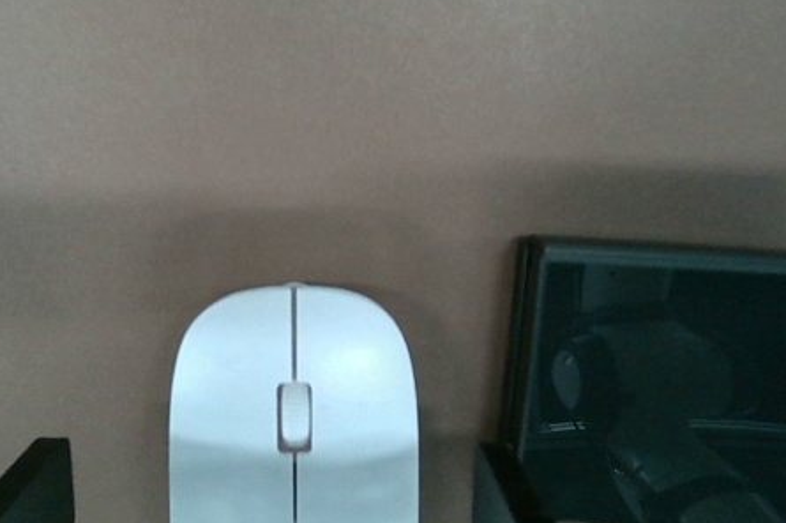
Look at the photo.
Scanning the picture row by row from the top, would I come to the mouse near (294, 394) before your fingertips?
Yes.
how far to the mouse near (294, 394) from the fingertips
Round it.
1 in.
